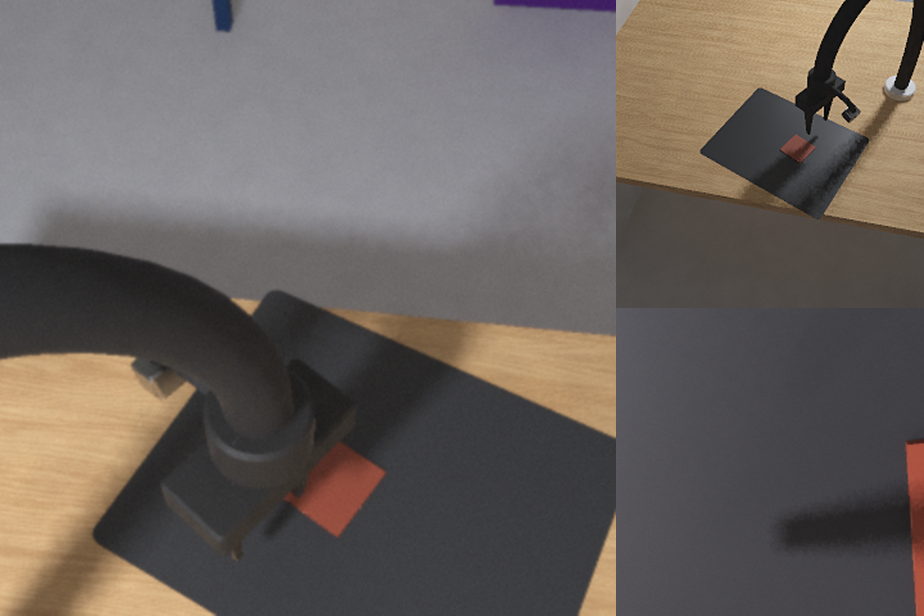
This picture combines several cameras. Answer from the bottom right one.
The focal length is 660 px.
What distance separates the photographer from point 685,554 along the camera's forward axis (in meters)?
0.172

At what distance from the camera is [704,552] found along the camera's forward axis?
0.172 meters

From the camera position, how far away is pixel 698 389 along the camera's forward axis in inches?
6.14

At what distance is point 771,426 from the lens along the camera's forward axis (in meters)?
0.159

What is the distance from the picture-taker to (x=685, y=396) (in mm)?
157

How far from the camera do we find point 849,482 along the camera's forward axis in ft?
0.539

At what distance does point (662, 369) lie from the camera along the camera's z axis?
154 millimetres
